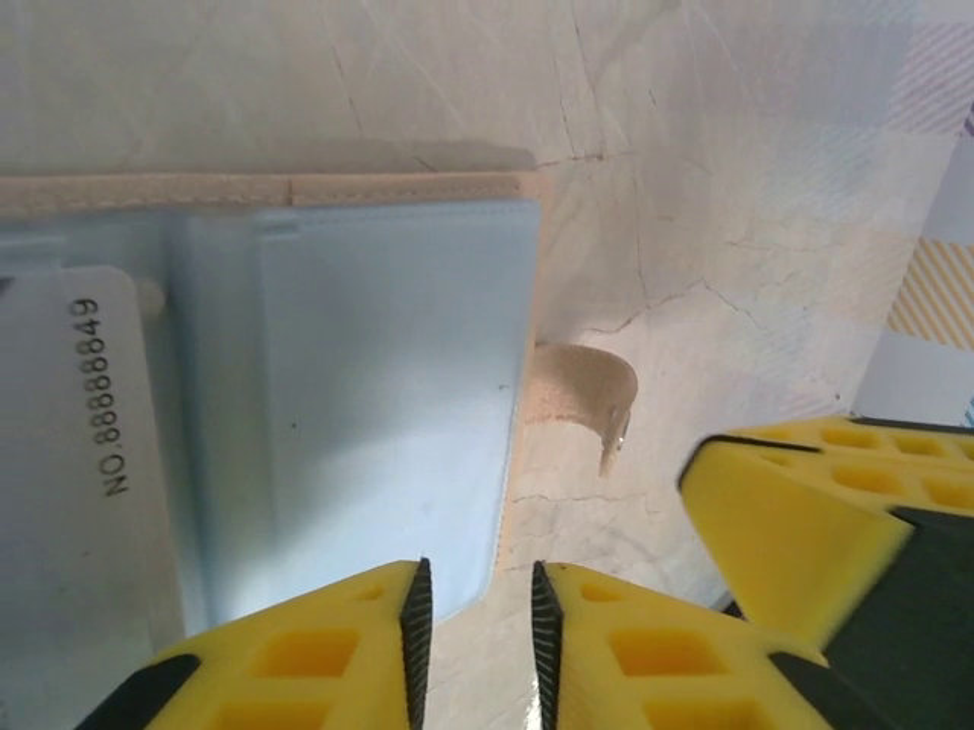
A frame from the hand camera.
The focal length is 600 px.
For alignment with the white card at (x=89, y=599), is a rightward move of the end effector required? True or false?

False

